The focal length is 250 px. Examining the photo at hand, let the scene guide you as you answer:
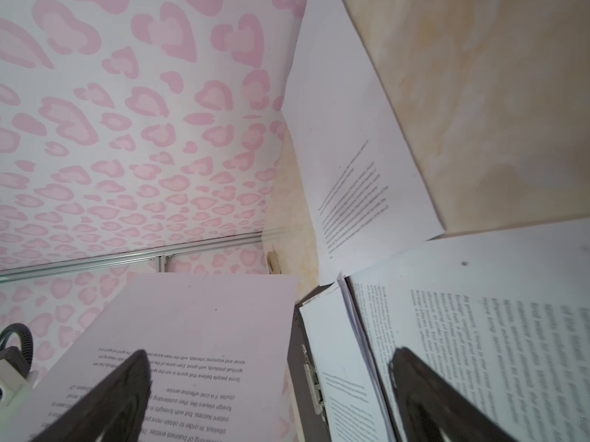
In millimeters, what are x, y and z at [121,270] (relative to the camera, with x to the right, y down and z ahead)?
(-645, 173, 853)

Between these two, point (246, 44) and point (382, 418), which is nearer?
point (382, 418)

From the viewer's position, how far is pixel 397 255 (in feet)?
0.670

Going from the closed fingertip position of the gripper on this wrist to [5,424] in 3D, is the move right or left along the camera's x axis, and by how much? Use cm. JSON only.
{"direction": "left", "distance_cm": 23.2}

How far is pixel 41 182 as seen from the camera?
1.550 ft

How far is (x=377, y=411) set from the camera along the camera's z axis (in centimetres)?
26.1

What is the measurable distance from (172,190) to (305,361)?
0.487 m

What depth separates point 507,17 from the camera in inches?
4.62

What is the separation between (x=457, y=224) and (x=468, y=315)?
49 millimetres

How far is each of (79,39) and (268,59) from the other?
0.246 meters

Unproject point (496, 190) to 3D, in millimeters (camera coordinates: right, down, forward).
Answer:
(96, -14, 130)

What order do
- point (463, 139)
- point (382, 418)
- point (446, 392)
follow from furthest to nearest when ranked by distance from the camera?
point (382, 418) > point (463, 139) > point (446, 392)

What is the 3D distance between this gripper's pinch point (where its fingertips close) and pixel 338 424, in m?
0.368

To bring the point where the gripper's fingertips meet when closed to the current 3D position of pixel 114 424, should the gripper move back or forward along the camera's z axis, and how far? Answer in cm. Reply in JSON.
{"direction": "back", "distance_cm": 2.3}

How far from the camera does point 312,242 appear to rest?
1.300 feet

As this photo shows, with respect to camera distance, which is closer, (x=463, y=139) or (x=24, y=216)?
(x=463, y=139)

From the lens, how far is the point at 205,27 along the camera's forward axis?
312mm

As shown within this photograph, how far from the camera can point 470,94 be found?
0.136 meters

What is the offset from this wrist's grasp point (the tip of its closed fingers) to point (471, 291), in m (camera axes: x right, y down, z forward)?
(0.109, -0.014, 0.056)

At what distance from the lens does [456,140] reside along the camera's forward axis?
146mm

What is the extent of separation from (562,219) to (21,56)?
52.4 cm

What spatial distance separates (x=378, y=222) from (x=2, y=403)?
34.6cm

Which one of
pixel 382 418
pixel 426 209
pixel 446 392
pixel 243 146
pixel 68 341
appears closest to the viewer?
pixel 446 392

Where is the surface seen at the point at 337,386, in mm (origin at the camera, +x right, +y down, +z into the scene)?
(58, 218, 355)

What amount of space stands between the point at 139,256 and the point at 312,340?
74.7 centimetres

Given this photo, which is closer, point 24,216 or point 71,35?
point 71,35

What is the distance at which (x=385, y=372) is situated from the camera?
24.4 cm
